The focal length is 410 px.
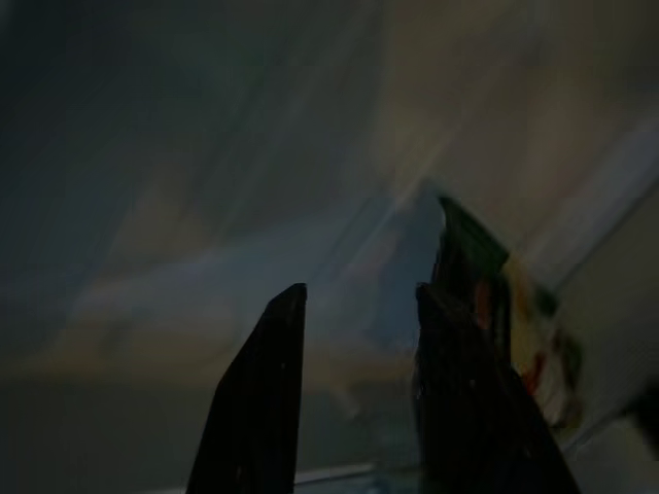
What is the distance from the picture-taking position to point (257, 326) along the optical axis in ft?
0.281

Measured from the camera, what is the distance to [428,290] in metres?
0.100
